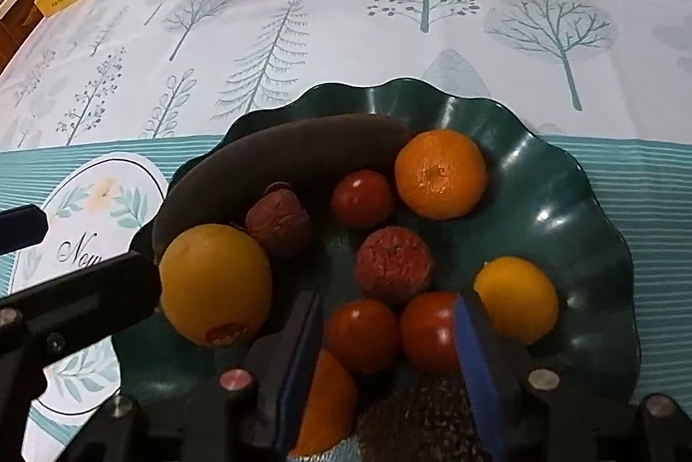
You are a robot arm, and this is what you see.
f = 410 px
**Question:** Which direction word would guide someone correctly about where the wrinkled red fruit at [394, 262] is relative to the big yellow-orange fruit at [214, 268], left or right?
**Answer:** Right.

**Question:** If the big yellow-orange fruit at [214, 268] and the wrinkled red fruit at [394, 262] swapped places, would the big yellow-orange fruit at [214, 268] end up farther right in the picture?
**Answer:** Yes.

